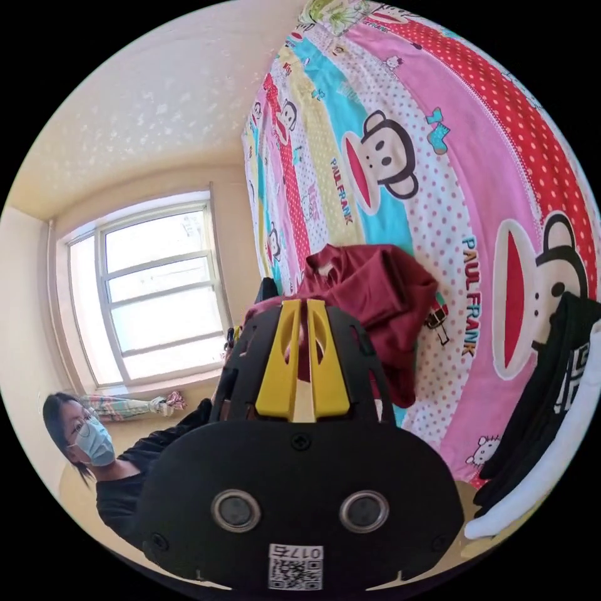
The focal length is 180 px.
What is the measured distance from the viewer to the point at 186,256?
4.463 ft

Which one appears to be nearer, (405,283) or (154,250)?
(405,283)

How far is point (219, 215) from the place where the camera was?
1.296 metres

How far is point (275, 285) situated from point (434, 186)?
2.451ft

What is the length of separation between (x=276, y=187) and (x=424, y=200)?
2.044 ft

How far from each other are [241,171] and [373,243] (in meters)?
1.688

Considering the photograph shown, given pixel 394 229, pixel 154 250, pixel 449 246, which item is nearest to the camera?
pixel 449 246

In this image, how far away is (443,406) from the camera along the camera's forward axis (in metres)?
0.206

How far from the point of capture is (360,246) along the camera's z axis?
1.040ft

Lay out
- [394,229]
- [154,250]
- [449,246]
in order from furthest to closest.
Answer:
1. [154,250]
2. [394,229]
3. [449,246]

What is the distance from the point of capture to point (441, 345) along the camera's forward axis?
8.54 inches

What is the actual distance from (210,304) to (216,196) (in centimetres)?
98.4

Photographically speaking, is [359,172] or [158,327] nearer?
[359,172]

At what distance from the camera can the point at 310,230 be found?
477mm

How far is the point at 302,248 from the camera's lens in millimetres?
545

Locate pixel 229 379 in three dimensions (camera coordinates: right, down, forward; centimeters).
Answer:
(-3.1, 3.1, 7.0)

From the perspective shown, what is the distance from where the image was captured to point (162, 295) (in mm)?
1301

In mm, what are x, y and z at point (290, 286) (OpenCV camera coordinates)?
(-38, -84, 700)

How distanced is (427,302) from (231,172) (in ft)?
6.000

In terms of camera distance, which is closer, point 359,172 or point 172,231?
point 359,172

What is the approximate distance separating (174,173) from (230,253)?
99.6 cm

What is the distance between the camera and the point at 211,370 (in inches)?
58.10

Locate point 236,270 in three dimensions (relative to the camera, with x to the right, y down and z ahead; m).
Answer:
(-0.543, -0.310, 1.410)
